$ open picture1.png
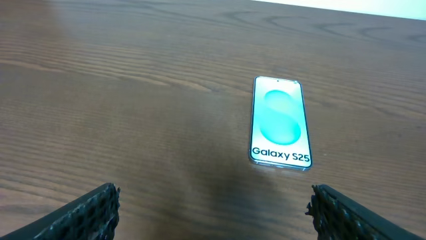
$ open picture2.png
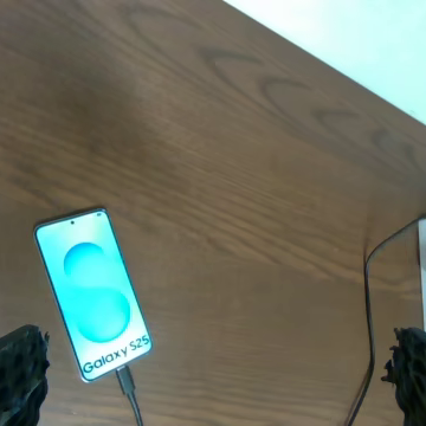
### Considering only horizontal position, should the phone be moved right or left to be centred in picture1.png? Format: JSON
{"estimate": "left"}

